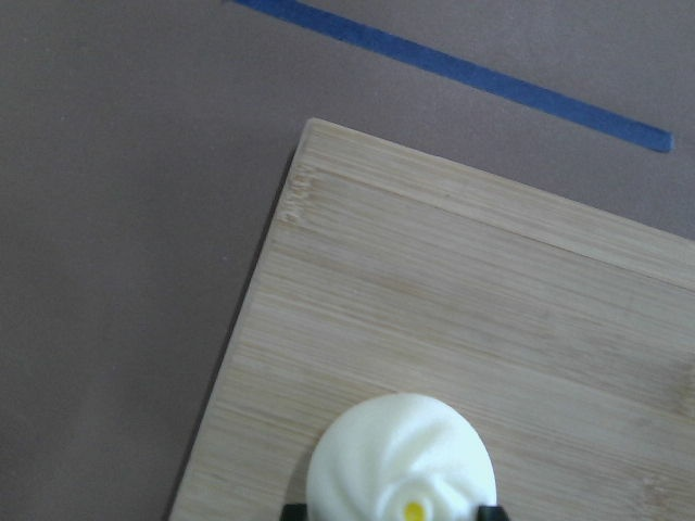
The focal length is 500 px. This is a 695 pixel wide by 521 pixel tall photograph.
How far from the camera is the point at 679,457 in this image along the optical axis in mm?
182

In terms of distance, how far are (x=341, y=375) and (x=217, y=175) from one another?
91 mm

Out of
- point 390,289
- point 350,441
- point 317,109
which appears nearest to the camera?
point 350,441

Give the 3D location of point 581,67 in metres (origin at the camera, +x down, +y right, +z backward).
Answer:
(-0.082, 0.100, -0.216)

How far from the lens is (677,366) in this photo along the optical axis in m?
0.19

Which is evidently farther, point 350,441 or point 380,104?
point 380,104

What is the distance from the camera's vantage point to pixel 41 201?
0.19 meters

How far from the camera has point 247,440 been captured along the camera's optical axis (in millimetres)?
171

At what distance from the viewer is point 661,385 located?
18.5 cm

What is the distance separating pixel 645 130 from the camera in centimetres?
21.5

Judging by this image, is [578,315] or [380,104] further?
[380,104]

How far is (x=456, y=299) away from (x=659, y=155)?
115 millimetres

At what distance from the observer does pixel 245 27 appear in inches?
8.11

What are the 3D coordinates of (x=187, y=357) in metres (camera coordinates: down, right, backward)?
(0.037, -0.060, -0.188)

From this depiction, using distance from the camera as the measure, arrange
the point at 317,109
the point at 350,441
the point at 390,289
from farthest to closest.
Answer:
the point at 317,109 > the point at 390,289 > the point at 350,441

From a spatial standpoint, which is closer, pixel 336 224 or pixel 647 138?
pixel 336 224

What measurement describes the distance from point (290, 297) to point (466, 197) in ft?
0.25

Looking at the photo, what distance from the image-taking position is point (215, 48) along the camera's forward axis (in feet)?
0.67

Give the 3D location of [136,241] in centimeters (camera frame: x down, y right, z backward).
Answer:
(-0.7, -8.1, -19.2)

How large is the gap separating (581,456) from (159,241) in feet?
0.57

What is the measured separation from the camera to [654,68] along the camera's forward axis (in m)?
0.22

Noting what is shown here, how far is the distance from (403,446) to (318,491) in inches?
1.14

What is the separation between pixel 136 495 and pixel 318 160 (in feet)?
0.46
